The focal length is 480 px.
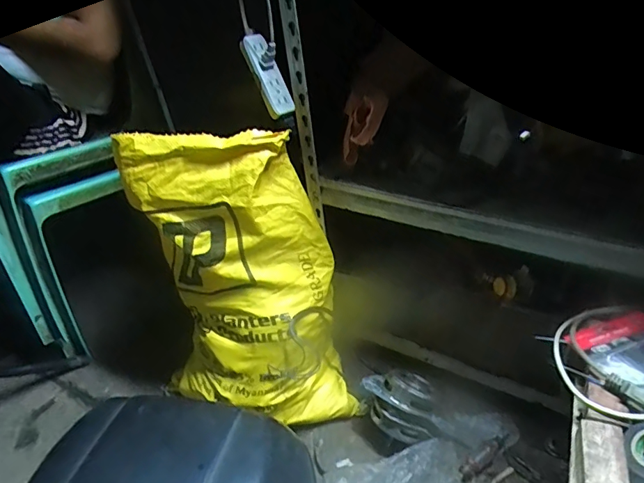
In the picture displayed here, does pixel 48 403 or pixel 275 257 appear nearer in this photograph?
pixel 275 257

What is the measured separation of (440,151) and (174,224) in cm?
44.6

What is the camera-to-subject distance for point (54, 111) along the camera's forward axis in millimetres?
981

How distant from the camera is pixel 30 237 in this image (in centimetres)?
95.5

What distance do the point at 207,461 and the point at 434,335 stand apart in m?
0.52

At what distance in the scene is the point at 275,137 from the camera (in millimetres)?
738

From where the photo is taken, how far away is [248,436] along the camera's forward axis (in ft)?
2.03

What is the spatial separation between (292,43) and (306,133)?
0.489 ft

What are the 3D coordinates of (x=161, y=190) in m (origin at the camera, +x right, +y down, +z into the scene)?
(-0.258, -0.082, 0.773)

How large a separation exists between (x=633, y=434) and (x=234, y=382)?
0.61 metres

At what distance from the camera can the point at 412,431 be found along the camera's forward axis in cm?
84.9

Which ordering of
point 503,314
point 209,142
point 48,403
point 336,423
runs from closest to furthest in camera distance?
point 209,142, point 503,314, point 336,423, point 48,403

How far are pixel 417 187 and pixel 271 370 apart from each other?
40.5cm

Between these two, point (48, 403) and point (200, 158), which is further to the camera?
point (48, 403)

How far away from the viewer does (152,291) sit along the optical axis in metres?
1.08

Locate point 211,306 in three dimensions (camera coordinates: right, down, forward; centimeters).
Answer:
(-19.4, 11.5, 85.1)

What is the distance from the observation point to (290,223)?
81.5 cm

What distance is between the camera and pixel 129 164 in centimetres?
77.5

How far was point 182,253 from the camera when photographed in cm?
82.2

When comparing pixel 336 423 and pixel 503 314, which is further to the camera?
pixel 336 423

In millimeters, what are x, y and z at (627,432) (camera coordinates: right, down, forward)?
(318, 199, 502)

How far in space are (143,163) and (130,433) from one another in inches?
15.75

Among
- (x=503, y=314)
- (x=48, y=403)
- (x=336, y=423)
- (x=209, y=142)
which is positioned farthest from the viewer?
(x=48, y=403)
